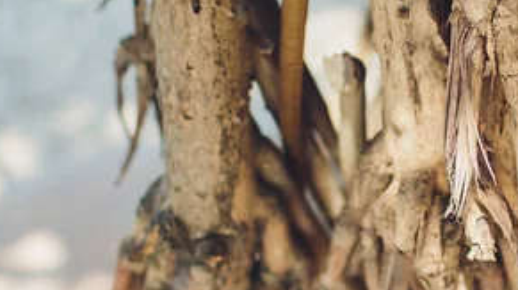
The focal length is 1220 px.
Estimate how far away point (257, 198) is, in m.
0.888
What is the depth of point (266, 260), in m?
0.916
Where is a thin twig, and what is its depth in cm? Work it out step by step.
Position in the image: (349, 109)
Edges: (346, 54), (351, 178)
Size in pixels = sqrt((351 - 346)^2 + (178 - 54)^2) = 124 px
Actual size: about 8.9 cm
Distance = focal length * actual size / size in pixels = 1220 * 8.9 / 124 = 87.6 cm
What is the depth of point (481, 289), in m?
0.862
